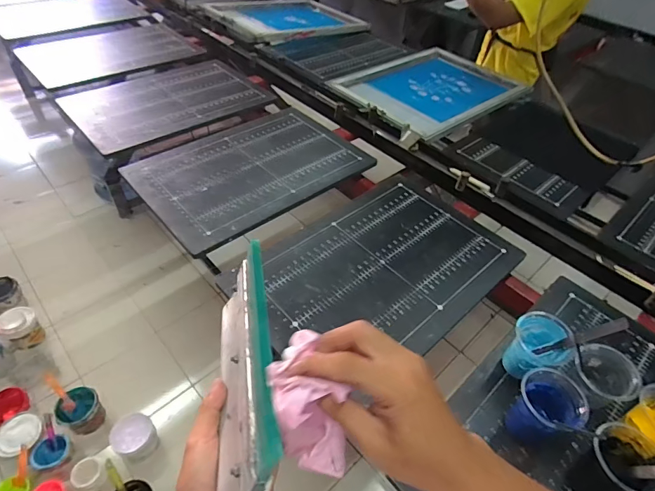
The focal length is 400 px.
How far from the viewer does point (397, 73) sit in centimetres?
153.4

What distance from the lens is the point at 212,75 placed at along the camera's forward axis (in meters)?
1.417

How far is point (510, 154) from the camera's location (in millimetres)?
1225

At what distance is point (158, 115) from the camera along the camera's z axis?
1219 millimetres

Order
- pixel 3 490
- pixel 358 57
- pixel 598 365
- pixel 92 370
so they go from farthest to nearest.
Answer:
pixel 358 57, pixel 92 370, pixel 3 490, pixel 598 365

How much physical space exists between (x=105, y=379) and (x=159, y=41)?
134.3 centimetres

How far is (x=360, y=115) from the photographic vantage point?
4.077 feet

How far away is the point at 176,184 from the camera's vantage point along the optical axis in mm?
998

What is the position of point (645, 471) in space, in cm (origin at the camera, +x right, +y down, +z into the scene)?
(41.0, 29.2, 51.0)

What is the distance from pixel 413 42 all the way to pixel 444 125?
1633 millimetres

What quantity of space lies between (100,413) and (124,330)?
33.8cm

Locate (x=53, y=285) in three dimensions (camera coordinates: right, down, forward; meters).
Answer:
(-1.136, 0.168, 1.643)

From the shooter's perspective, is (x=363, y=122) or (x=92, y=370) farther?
(x=92, y=370)

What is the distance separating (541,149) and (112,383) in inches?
63.65

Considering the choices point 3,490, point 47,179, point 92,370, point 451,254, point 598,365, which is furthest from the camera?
point 47,179

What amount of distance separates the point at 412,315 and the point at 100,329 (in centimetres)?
131.4

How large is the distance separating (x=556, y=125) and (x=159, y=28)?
157.8 centimetres

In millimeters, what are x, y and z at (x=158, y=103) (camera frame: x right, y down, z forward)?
(-543, -456, 1271)

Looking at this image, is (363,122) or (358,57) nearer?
(363,122)

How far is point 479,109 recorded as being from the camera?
4.462 ft

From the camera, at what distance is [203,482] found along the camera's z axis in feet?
1.040

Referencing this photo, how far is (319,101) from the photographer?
132.3cm

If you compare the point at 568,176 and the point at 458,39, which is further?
the point at 458,39
